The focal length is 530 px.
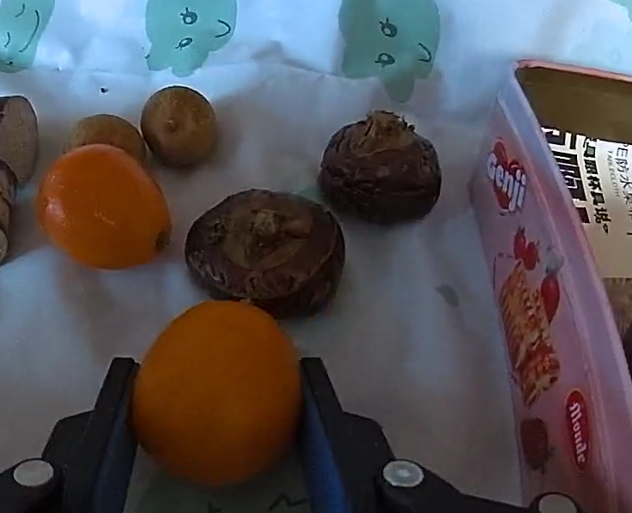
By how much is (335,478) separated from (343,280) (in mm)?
74

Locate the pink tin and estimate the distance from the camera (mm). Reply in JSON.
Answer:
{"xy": [537, 334], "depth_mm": 121}

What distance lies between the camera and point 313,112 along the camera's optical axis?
7.33 inches

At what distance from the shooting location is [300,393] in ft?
0.35

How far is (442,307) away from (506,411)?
3.4 cm

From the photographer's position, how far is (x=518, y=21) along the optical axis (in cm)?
19.8

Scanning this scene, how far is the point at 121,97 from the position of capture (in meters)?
0.20

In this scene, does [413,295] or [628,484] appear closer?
[628,484]

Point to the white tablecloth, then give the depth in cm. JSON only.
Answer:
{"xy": [276, 8], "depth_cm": 20.7}

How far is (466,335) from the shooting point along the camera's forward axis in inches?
5.55

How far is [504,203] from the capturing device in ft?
0.48

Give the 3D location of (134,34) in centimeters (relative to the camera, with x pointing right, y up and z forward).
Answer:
(-8.1, 10.4, 21.9)

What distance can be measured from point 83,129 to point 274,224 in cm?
7.6

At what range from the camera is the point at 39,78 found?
212 millimetres

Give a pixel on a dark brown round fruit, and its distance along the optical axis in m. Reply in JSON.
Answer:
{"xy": [264, 252], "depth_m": 0.132}

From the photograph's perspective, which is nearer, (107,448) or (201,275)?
(107,448)

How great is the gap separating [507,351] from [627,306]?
1.96 inches

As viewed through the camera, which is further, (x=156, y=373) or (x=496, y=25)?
(x=496, y=25)

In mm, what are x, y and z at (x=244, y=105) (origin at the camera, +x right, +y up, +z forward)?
(-25, 55, 185)

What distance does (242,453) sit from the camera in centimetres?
9.7
